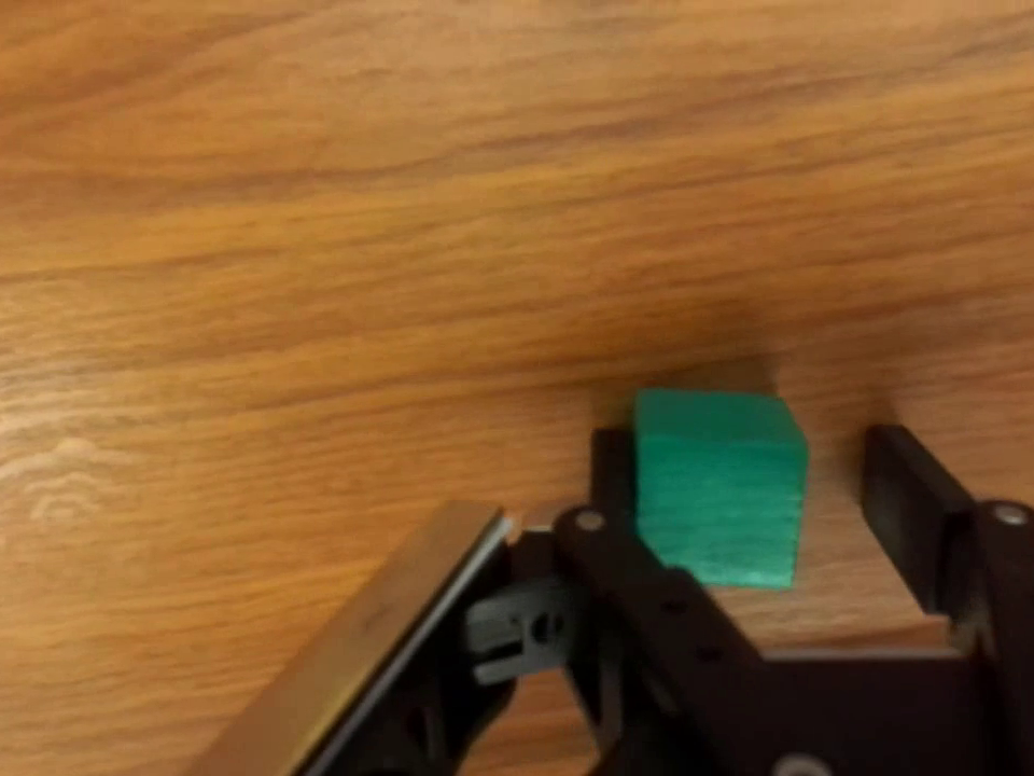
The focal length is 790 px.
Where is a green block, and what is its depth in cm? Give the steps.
Position in the image: (717, 440)
Endpoints: (638, 484), (803, 492)
Apparent size = sqrt((803 - 638)^2 + (492 - 484)^2) = 165 px
Physical size: about 3.0 cm
Distance = focal length * physical size / apparent size = 790 * 3.0 / 165 = 14.4 cm
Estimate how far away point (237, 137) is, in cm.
15.0
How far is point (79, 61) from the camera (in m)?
0.146
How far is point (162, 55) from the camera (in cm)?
14.6
